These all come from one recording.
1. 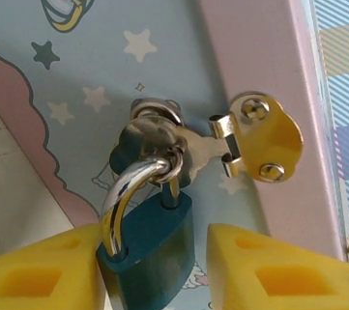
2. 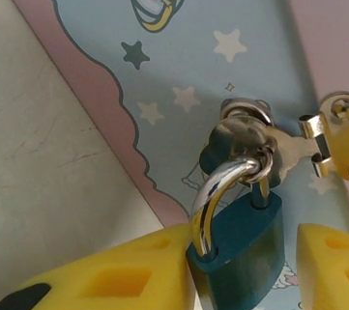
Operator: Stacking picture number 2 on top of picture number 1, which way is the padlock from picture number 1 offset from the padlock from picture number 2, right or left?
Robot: left
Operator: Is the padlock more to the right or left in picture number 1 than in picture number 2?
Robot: left
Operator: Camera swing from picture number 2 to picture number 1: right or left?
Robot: right
